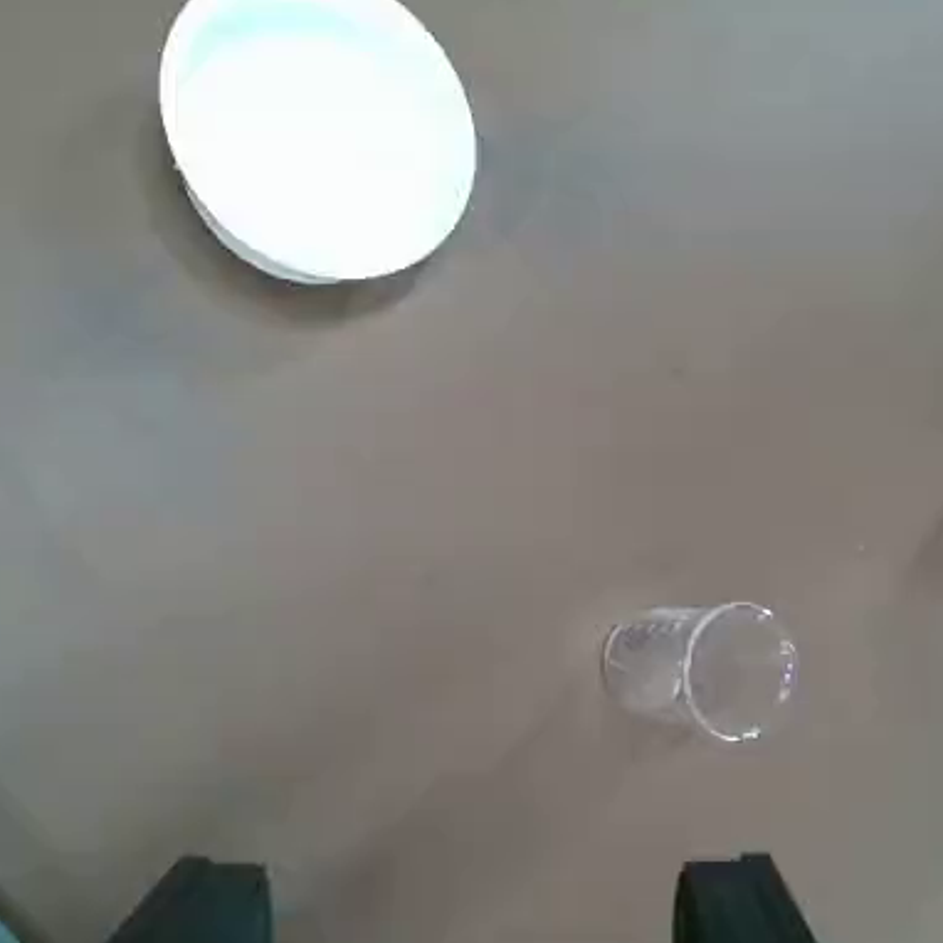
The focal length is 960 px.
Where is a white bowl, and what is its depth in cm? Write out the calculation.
Position in the image: (317, 119)
Edge pixels: (164, 127), (472, 127)
Span in pixels = 472 - 164 = 308 px
Actual span ≈ 11.8 cm
Distance = focal length · actual span / span in pixels = 960 · 11.8 / 308 = 36.8 cm
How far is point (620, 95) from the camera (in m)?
0.472
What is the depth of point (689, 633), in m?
0.428
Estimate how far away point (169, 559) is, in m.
0.368
